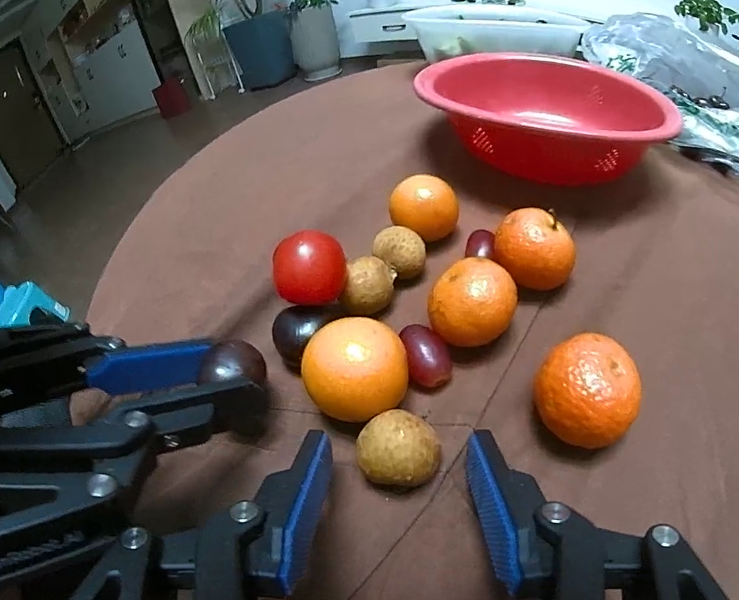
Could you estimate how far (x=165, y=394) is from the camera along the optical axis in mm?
109

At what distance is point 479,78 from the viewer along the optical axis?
0.933 feet

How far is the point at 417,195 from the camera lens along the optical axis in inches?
7.39

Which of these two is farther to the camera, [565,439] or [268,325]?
[268,325]

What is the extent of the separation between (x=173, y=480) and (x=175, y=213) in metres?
0.239

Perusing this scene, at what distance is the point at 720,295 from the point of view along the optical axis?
0.477 feet

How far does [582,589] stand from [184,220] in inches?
12.91

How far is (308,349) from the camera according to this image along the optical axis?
0.136 m

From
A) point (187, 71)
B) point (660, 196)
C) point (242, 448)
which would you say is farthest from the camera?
point (187, 71)

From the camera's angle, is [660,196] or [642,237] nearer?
[642,237]

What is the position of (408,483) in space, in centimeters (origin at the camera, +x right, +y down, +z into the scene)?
(1.2, 5.8, 11.3)

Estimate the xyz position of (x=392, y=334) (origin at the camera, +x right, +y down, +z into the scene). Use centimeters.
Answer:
(0.8, 1.2, 13.4)

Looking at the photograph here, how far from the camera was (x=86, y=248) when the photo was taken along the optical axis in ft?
4.851

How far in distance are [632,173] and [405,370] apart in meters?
0.242

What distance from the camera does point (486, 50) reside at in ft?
1.085

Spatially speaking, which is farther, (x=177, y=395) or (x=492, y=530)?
(x=177, y=395)

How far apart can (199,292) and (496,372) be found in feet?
0.569

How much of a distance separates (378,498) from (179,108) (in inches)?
129.38

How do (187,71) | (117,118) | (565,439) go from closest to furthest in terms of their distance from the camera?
(565,439) → (187,71) → (117,118)

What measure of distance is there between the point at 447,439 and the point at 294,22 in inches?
96.91

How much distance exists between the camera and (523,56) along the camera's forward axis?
28.0 cm

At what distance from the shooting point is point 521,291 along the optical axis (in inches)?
6.75

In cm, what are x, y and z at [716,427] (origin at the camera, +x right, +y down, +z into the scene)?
(14.4, 4.8, 10.5)
